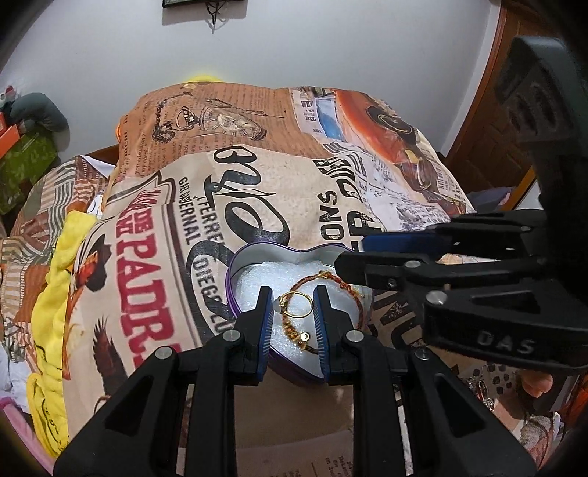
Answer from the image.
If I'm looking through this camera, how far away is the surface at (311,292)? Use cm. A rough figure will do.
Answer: 15
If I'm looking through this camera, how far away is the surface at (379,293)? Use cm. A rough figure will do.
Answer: 18
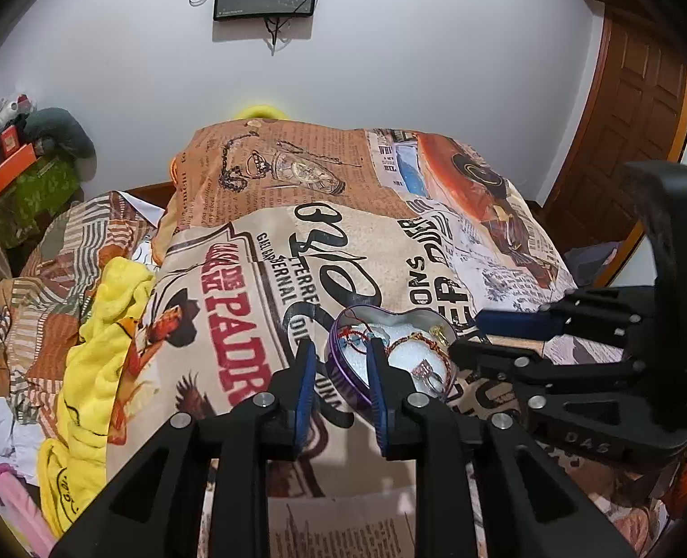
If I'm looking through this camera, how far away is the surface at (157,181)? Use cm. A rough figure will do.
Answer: 111
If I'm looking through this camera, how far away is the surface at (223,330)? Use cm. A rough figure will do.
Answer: 19
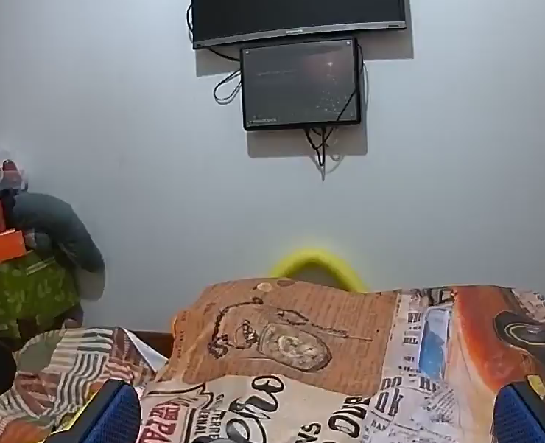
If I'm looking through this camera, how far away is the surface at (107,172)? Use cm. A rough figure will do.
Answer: 177
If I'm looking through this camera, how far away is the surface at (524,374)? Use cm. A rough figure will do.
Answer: 63
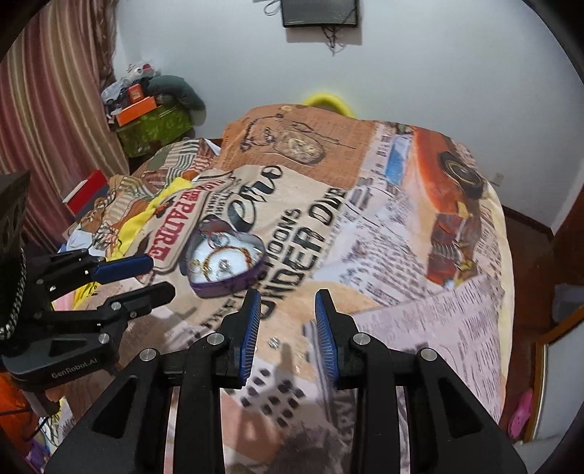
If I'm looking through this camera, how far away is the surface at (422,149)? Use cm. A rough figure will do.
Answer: 49
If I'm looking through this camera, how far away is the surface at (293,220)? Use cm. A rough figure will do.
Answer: 32
